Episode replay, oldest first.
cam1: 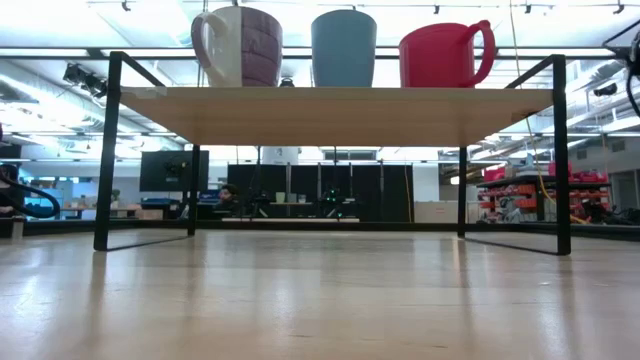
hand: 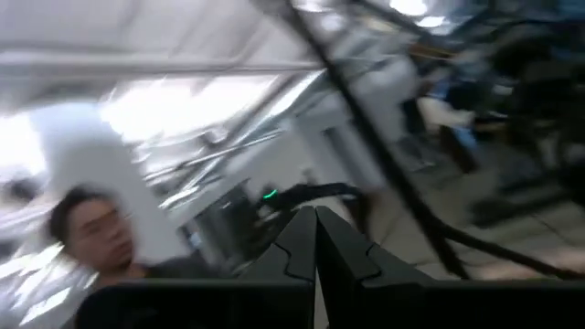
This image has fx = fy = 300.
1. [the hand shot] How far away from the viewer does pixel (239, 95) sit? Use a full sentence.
The distance from the camera to pixel (239, 95) is 4.36 meters.
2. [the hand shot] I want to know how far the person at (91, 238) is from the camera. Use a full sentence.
The person at (91, 238) appears at a camera distance of 0.78 meters.
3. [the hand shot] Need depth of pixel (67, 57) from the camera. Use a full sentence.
Pixel (67, 57) is at a depth of 2.18 meters.
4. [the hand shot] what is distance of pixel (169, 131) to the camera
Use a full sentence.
From the lens, pixel (169, 131) is about 4.01 meters away.
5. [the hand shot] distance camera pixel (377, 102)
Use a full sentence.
The distance from the camera to pixel (377, 102) is 4.84 meters.
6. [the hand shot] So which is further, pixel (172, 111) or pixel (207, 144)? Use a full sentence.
Between pixel (172, 111) and pixel (207, 144), the object deeper in the scene is pixel (207, 144).
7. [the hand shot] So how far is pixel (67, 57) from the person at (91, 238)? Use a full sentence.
Taking depth into account, pixel (67, 57) and the person at (91, 238) are 2.07 meters apart.
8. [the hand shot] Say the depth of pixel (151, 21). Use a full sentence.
As far as I can tell, pixel (151, 21) is 2.48 meters from the camera.
